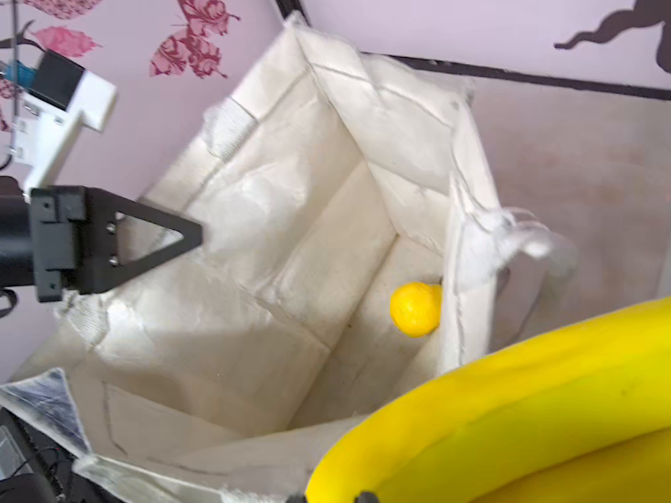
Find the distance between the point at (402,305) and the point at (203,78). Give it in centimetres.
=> Around 52.9cm, point to point.
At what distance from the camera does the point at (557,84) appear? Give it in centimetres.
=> Its depth is about 62.0cm.
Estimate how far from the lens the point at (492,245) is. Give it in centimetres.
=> That's 21.7cm.
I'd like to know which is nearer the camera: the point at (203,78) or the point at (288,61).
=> That's the point at (288,61).
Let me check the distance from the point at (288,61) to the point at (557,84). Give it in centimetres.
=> Close to 46.2cm.
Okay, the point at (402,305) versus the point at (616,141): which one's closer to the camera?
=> The point at (402,305), I think.
